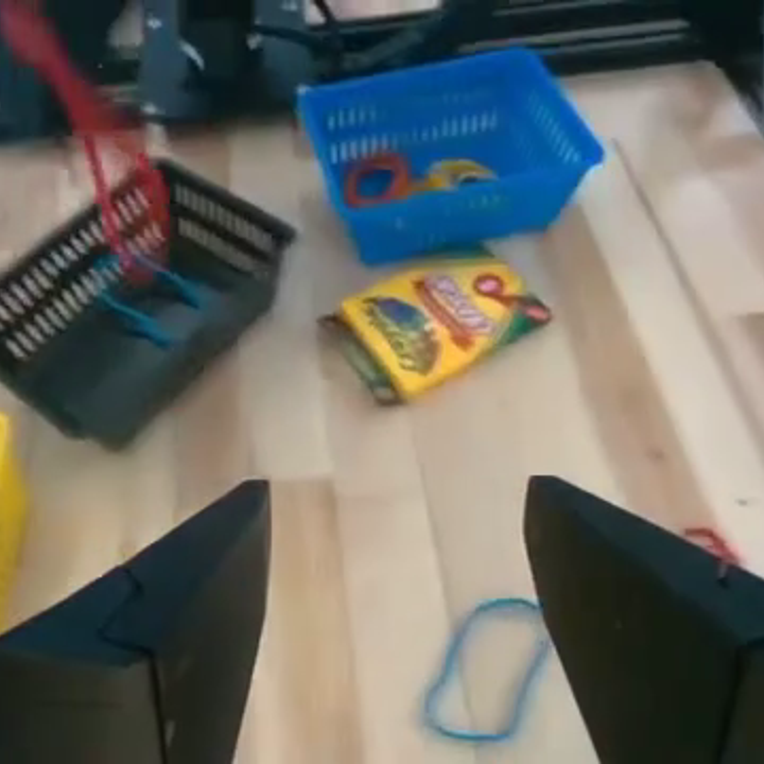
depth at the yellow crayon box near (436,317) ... 38.1 cm.
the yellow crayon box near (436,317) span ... 10.8 cm.
